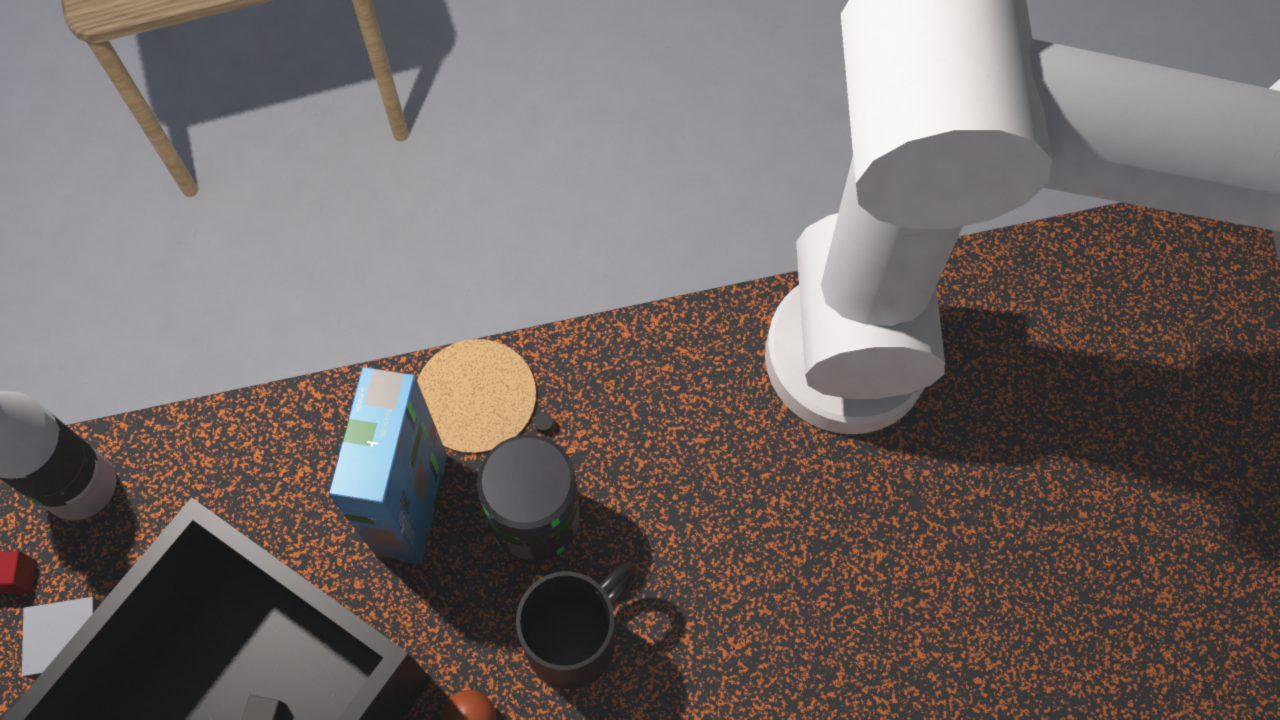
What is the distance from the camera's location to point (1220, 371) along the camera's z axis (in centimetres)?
107.8

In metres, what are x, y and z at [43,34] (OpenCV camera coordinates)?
(-1.111, -0.606, 2.281)

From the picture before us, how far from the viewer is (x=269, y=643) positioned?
38.19 inches

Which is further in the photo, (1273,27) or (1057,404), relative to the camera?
(1273,27)

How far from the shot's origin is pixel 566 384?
106.3 centimetres

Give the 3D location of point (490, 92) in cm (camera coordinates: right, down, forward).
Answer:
(-27.4, -49.1, 224.7)

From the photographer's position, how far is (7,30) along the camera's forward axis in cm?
228.3

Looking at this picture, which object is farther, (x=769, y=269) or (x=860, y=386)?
(x=769, y=269)

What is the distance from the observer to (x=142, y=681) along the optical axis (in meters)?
0.957

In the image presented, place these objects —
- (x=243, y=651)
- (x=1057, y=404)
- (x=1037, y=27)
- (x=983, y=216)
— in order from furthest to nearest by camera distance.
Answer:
(x=1037, y=27)
(x=1057, y=404)
(x=243, y=651)
(x=983, y=216)

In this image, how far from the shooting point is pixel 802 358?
3.407ft

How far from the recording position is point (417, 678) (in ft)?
3.023

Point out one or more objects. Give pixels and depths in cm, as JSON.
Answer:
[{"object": "cap", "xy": [543, 423], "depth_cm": 103.7}, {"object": "box", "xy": [390, 466], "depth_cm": 84.2}]

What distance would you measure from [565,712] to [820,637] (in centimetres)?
21.1

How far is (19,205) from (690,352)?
5.158 feet

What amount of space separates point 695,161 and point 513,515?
4.559 feet

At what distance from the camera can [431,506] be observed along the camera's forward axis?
1001mm

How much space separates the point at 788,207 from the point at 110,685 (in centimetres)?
149.9
